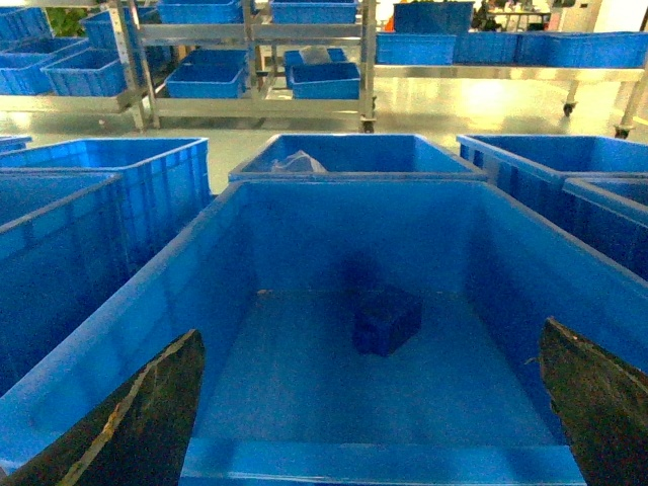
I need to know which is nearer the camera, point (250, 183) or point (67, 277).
point (67, 277)
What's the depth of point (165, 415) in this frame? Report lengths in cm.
8
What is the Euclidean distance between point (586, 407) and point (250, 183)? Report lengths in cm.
47
